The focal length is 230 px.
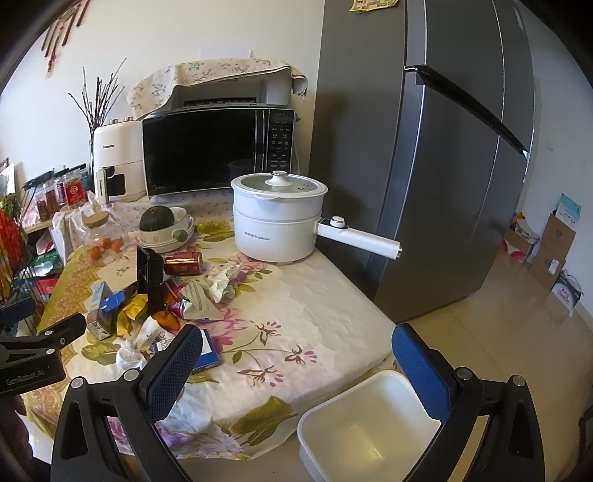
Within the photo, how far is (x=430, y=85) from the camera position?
313mm

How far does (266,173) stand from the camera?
2.001 ft

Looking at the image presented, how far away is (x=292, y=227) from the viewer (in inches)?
19.33

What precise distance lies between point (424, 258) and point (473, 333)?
1.741 ft

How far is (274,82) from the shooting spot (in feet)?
1.610

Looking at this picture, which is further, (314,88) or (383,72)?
(314,88)

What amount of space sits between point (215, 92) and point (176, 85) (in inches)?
6.58

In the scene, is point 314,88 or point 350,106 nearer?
point 350,106

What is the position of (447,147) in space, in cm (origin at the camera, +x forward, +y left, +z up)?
(40.5, -35.4, 26.8)

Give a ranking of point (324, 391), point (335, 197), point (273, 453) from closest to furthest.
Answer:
point (324, 391) → point (273, 453) → point (335, 197)

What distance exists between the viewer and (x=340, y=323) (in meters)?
0.402

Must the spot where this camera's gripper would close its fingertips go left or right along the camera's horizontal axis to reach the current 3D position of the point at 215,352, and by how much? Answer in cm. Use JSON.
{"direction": "left", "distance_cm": 11.9}

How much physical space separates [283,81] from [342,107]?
0.222 m

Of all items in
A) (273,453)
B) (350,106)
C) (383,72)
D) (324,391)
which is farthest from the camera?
(350,106)

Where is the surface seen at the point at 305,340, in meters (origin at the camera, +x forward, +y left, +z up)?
(0.363, -0.013, -0.133)

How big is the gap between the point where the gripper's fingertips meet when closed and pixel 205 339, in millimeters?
235

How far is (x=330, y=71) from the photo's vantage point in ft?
2.056

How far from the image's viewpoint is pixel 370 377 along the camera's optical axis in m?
0.353

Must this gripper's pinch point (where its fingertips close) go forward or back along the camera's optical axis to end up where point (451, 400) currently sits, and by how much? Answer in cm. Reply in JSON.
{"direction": "back", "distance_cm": 7.5}

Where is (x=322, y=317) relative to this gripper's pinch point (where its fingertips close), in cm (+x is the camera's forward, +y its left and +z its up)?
(28.1, -4.3, -6.9)

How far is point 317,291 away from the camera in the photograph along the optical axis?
0.473 meters

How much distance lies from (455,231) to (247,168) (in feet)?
2.168

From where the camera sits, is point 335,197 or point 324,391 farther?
point 335,197

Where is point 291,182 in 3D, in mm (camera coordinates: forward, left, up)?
(537, 17, 192)

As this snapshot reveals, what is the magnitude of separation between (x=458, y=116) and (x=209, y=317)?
69.5cm

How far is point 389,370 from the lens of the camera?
0.362m

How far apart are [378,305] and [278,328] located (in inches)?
14.73
